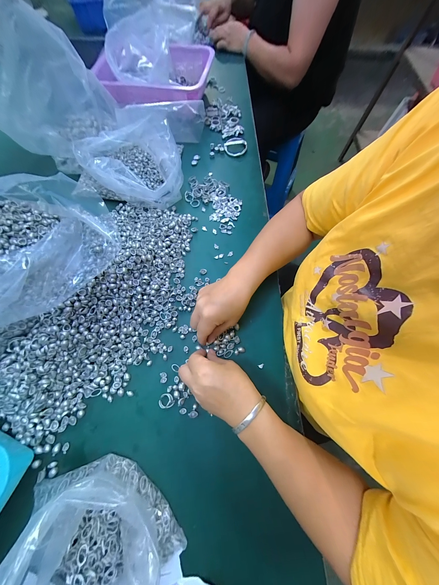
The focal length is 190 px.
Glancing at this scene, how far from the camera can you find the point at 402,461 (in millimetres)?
132

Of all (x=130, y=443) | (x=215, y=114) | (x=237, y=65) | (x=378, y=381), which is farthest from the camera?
(x=237, y=65)

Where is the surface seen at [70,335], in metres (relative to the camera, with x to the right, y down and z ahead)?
(-0.233, 0.068, 0.299)

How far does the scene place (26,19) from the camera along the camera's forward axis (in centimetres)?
29.0

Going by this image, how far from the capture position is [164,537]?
23.1cm

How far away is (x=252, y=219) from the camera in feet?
1.39

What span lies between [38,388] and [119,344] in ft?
0.38

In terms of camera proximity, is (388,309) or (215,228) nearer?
(388,309)

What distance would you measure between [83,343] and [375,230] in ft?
1.35

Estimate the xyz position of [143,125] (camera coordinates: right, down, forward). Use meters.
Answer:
(-0.162, -0.356, 0.407)

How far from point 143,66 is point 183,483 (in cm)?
87.7

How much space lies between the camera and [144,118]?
0.40 metres

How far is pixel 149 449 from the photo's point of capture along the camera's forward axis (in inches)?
10.86

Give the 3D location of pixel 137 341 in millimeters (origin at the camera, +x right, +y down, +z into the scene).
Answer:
(-140, 84, 329)

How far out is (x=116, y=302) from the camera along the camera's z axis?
0.33m

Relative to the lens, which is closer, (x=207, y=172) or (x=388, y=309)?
(x=388, y=309)

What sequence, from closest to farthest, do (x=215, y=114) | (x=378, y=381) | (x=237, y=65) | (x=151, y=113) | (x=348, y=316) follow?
1. (x=378, y=381)
2. (x=348, y=316)
3. (x=151, y=113)
4. (x=215, y=114)
5. (x=237, y=65)

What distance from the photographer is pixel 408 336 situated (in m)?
0.14

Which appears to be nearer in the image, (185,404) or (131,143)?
(185,404)

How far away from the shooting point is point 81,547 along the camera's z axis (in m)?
0.22

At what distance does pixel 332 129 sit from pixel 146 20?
147.4cm

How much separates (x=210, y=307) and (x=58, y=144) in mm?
502

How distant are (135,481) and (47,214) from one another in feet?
1.49
